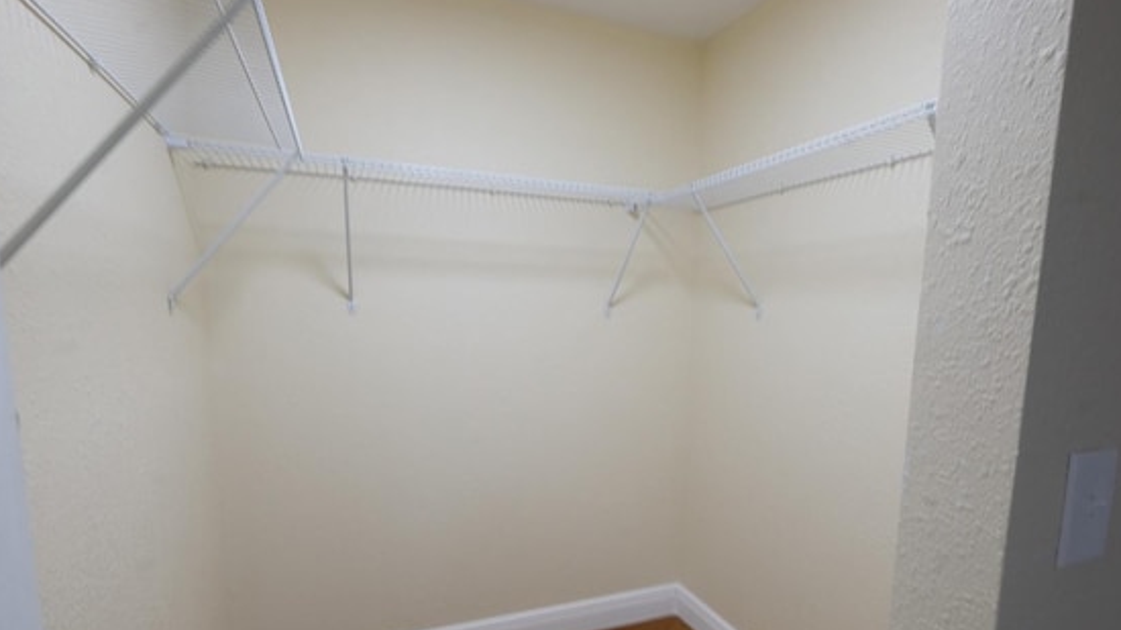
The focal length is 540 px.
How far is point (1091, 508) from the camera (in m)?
0.563
